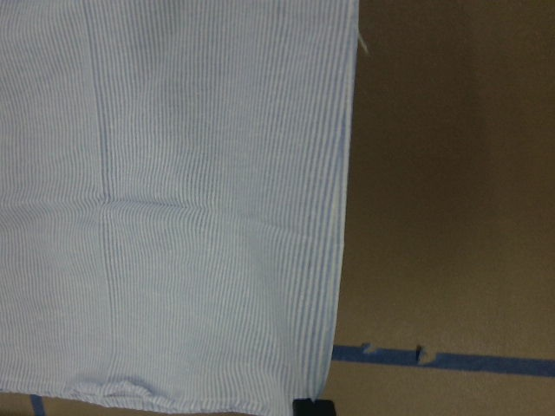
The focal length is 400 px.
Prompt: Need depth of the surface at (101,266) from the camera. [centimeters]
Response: Around 24 cm

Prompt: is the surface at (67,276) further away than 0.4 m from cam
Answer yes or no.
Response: No

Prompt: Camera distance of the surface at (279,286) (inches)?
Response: Around 7 in

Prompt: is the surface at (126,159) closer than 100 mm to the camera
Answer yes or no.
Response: No

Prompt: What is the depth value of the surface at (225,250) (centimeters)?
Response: Around 22 cm

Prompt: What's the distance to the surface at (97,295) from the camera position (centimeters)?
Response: Around 25 cm

